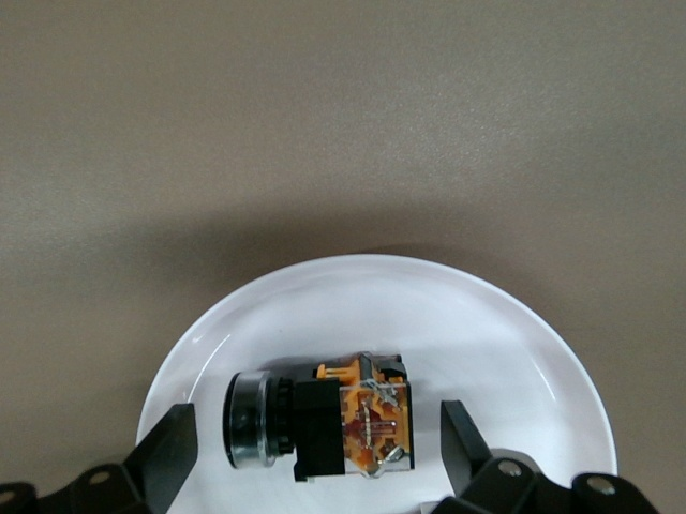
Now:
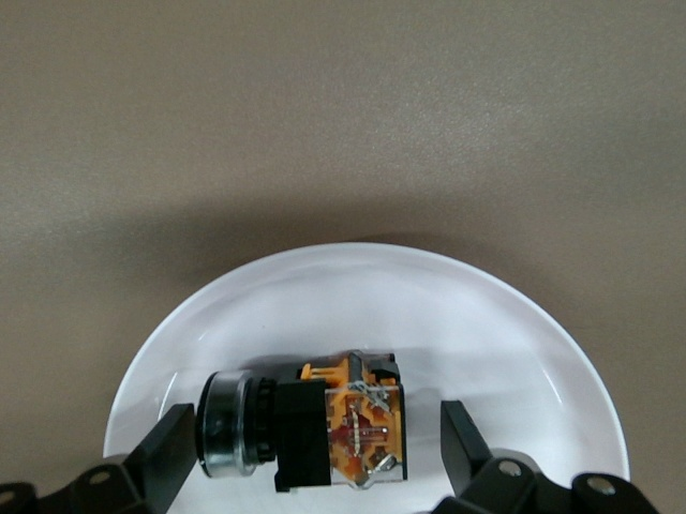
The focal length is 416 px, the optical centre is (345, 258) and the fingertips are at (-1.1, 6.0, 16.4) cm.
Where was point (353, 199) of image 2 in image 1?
[362, 214]
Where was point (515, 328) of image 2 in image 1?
[510, 330]
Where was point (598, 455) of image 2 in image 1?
[589, 450]
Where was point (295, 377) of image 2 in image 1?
[311, 376]
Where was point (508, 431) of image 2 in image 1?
[507, 425]
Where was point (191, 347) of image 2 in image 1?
[214, 351]
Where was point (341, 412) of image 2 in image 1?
[353, 408]
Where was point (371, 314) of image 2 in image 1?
[379, 318]
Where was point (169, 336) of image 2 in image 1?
[196, 341]
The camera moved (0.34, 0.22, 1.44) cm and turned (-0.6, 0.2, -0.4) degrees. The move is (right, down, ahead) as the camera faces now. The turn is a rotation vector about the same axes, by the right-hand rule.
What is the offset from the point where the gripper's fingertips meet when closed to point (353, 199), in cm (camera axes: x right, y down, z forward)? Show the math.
In image 1: (362, 214)
Lens distortion: small
Without the rotation = (362, 214) rotated by (0.6, -0.2, 0.4) degrees = (361, 210)
Disparity in y = 210 - 199 = 11 px
Pixels from centre = 210 - 258 = -48 px
Depth = (focal length * move down - pixels from centre * move ahead) / disparity = (416 * 0.22 - (-48) * 1.44) / 11 = (91.52 - (-69.12)) / 11 = 160.64 / 11 = 14.6 cm
Right of the camera = (x - centre x) * depth / focal length = (353 - 345) * 14.6 / 416 = 0.3 cm
Down from the camera = (y - centre y) * depth / focal length = (199 - 258) * 14.6 / 416 = -2.1 cm
From the fingertips = (right, down, depth) - fingertips = (0.3, -2.1, 14.6) - (-1.1, 6.0, 16.4) = (1.4, -8.1, -1.8) cm
If I closed now, would that point be between the fingertips? no
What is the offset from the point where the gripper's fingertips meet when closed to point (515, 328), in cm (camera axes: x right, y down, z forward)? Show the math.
In image 1: (510, 330)
Lens distortion: small
Without the rotation = (510, 330) rotated by (0.6, -0.2, 0.4) degrees = (508, 327)
Disparity in x = 508 - 515 = -7 px, too small to triangulate
Estimated depth ~ 14.4 cm
Right of the camera = (x - centre x) * depth / focal length = (515 - 345) * 14.4 / 416 = 5.9 cm
Down from the camera = (y - centre y) * depth / focal length = (328 - 258) * 14.4 / 416 = 2.4 cm
From the fingertips = (right, down, depth) - fingertips = (5.9, 2.4, 14.4) - (-1.1, 6.0, 16.4) = (7.0, -3.6, -2.0) cm
If I closed now, would that point be between the fingertips? no
